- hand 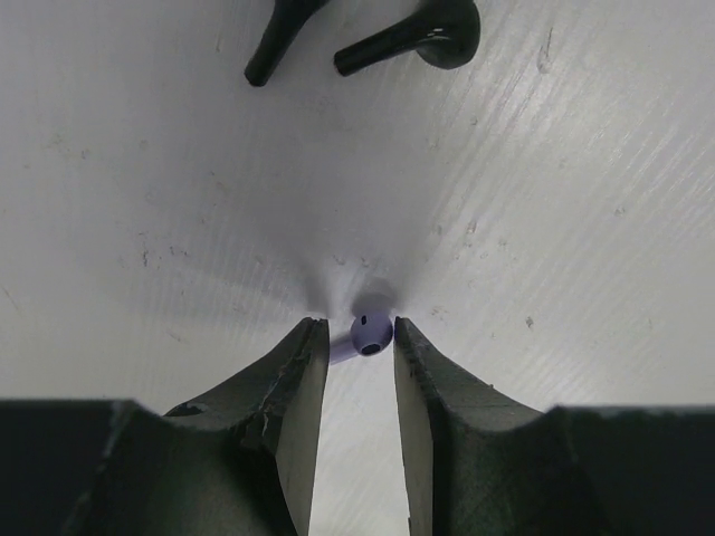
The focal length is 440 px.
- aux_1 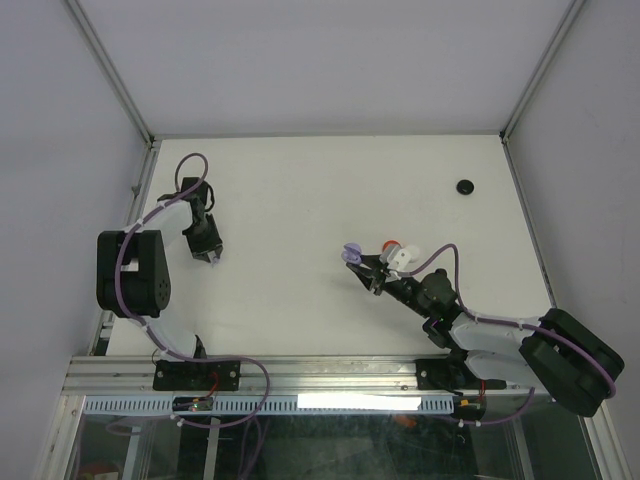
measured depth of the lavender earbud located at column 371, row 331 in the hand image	14.9 cm
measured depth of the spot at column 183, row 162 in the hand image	11.9 cm
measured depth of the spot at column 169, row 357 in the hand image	16.8 cm
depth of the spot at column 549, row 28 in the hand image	9.9 cm
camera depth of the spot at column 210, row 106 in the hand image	11.0 cm
